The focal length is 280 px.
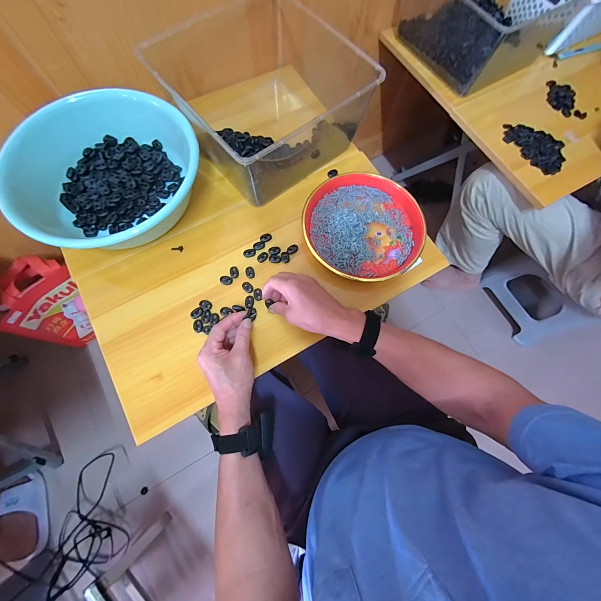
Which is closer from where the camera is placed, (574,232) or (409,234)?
(409,234)

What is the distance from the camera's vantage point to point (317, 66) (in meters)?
0.66

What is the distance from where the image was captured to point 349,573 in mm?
252

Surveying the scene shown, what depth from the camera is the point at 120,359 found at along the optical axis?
0.42 meters

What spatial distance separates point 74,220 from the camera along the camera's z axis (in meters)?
0.47

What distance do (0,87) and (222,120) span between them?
1.137ft

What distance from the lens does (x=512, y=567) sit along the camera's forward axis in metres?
0.18

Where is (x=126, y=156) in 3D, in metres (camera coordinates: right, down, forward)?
(-0.315, -0.261, 0.501)

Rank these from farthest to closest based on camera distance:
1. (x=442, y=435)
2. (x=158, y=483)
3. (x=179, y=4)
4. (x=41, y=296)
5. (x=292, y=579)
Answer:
(x=158, y=483), (x=41, y=296), (x=179, y=4), (x=442, y=435), (x=292, y=579)

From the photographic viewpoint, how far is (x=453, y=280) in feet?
3.08

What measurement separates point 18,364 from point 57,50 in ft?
2.75

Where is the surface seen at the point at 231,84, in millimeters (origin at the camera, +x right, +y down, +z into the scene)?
(-147, -460, 589)

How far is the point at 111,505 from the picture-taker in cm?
73.6

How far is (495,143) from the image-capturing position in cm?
59.0

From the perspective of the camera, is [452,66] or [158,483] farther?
[158,483]

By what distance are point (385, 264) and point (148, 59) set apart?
0.55 meters

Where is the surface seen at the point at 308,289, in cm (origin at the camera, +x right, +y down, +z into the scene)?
(1.2, -1.5, 39.8)

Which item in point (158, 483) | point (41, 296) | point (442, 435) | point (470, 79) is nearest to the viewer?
point (442, 435)

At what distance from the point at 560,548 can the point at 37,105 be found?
2.695ft

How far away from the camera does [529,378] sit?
1107mm

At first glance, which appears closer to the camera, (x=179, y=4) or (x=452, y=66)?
(x=179, y=4)

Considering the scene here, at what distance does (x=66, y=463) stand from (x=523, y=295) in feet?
5.39

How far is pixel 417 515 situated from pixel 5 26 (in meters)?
0.77
